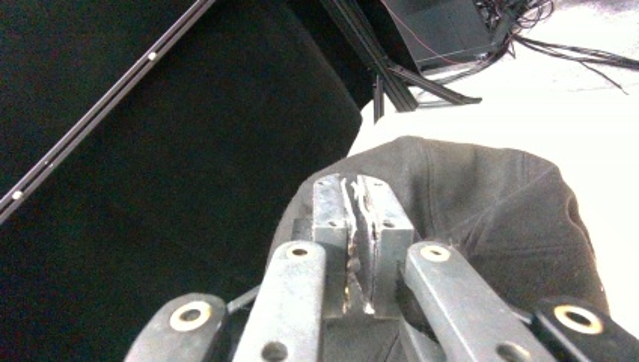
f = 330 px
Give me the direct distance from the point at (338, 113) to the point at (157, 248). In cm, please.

98.9

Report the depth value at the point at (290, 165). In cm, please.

147.3

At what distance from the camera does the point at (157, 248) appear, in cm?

118.4

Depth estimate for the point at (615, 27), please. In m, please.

1.212

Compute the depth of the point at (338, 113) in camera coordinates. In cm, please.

161.4

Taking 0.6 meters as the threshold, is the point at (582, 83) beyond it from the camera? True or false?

True

